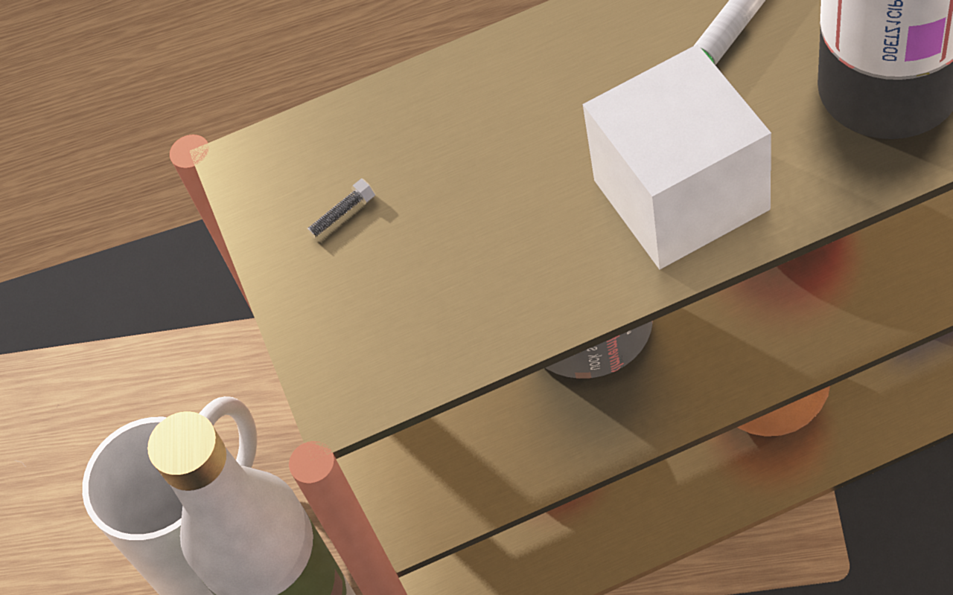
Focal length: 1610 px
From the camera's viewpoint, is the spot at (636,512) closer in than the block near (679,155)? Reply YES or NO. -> NO
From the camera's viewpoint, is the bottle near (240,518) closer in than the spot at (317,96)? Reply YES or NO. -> YES
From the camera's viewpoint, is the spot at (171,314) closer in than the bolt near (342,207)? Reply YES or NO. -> NO
